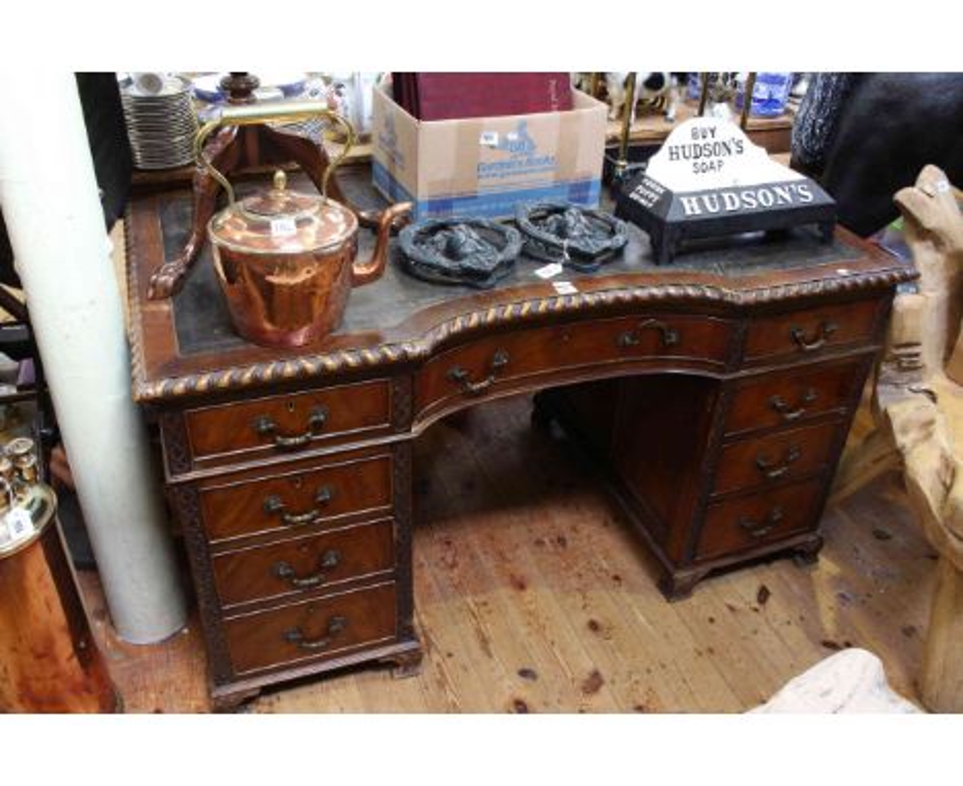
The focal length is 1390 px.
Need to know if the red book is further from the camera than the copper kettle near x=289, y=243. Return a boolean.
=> True
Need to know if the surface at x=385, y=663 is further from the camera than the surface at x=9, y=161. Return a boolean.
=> True
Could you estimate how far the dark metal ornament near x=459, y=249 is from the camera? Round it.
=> Approx. 2.7 m
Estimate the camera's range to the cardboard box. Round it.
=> Approx. 2.8 m
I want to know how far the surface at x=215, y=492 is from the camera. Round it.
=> Approx. 2.5 m
